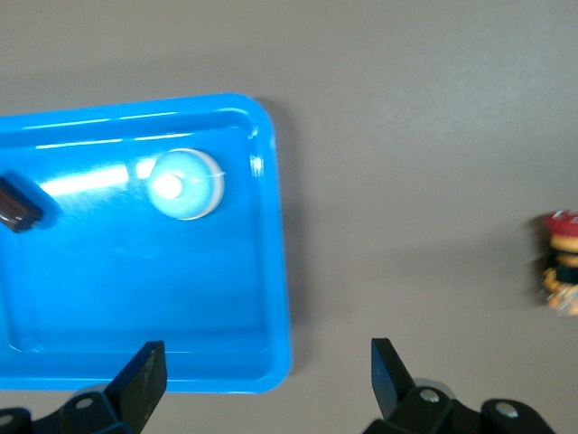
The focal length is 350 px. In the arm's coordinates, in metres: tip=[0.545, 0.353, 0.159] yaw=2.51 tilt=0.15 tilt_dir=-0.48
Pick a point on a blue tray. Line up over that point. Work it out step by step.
Blue tray: at (271, 227)
Going straight down, the gripper lands at: (304, 259)
Gap right in the image: about -0.023 m
Gap up in the image: about 0.034 m
Image right, in the arm's axes = (cos(yaw), sin(yaw)) = (cos(2.51), sin(2.51)) = (-0.807, 0.590)
Image up, in the arm's axes = (-sin(yaw), cos(yaw)) = (-0.590, -0.807)
Move = gap right * image right + gap up * image up = -0.023 * (-0.807, 0.590) + 0.034 * (-0.590, -0.807) = (-0.001, -0.041) m
Target = tip + move = (0.545, 0.353) + (-0.001, -0.041) = (0.544, 0.312) m
Distance to move = sqrt((-0.001)^2 + (-0.041)^2) = 0.041 m
Lined up already (within 0.02 m)? 0.041 >= 0.02, so no
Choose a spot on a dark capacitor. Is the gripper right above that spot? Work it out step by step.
Dark capacitor: at (16, 203)
Going straight down, the gripper lands at: (304, 259)
Gap right in the image: about -0.267 m
Gap up in the image: about 0.054 m
Image right, in the arm's axes = (cos(yaw), sin(yaw)) = (cos(2.51), sin(2.51)) = (-0.807, 0.590)
Image up, in the arm's axes = (-sin(yaw), cos(yaw)) = (-0.590, -0.807)
Move = gap right * image right + gap up * image up = -0.267 * (-0.807, 0.590) + 0.054 * (-0.590, -0.807) = (0.184, -0.201) m
Target = tip + move = (0.545, 0.353) + (0.184, -0.201) = (0.729, 0.152) m
Distance to move = sqrt(0.184^2 + (-0.201)^2) = 0.273 m
Lined up (within 0.02 m)? 0.273 >= 0.02, so no
